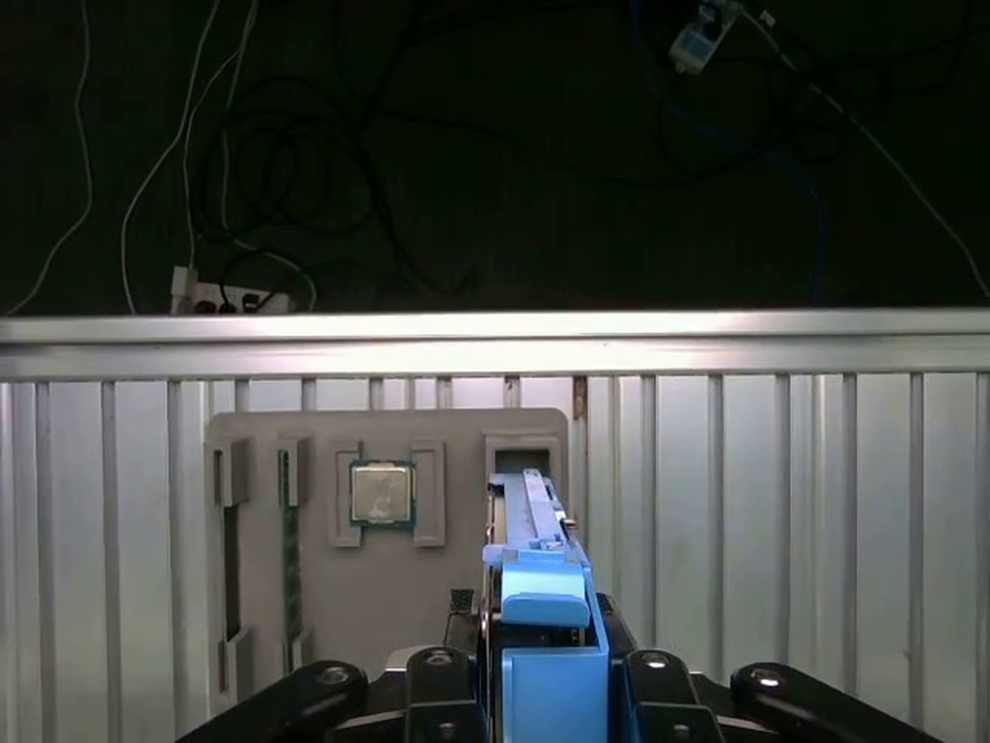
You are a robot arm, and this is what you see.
Suppose a lens blur is added that grows stronger with distance from the camera. Which of the disk or the processor chip at (382, 496) would be less blurred? -> the disk
Suppose wrapping paper unrolled sideways across the frame reached the disk first and the processor chip at (382, 496) second. Which edge, left or right, did it start at? -> right
If the disk is tapped gently on its right side as the camera sees it, so it shifts a bit, are the processor chip at (382, 496) and the disk closer together or further apart afterwards? -> closer together
